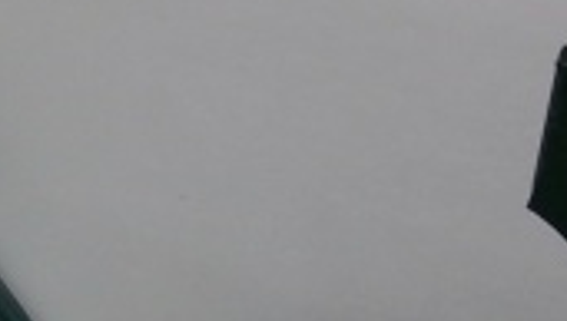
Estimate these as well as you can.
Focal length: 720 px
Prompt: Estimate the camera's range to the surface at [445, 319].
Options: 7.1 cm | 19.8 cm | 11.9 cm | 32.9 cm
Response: 19.8 cm

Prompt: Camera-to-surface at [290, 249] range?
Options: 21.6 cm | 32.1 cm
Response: 21.6 cm

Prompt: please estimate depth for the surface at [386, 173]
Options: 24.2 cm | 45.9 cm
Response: 24.2 cm

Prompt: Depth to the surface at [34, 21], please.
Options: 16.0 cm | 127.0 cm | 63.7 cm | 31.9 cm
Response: 31.9 cm

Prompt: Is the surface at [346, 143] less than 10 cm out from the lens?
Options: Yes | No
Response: No

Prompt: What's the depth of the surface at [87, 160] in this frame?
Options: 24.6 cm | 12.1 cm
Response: 24.6 cm

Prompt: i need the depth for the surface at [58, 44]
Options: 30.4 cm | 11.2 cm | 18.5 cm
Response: 30.4 cm

